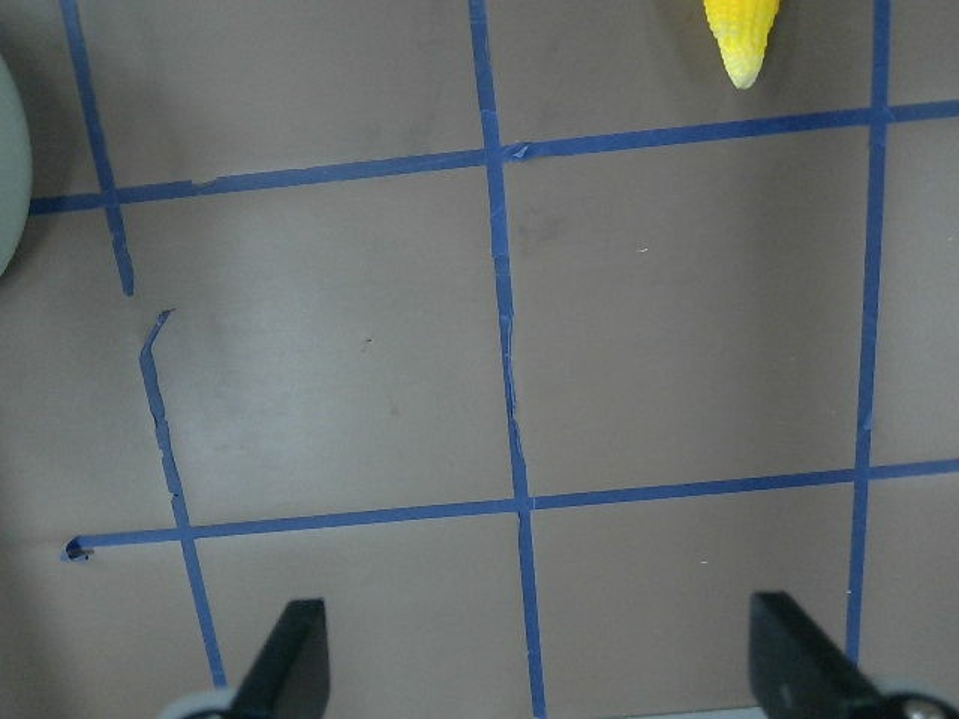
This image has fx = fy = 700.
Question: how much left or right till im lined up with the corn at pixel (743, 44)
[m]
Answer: 0.132 metres to the right, more or less.

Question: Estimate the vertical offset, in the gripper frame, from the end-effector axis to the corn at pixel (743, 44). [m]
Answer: Shift 0.211 metres up.

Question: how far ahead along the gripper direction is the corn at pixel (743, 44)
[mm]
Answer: Something like 253 millimetres.

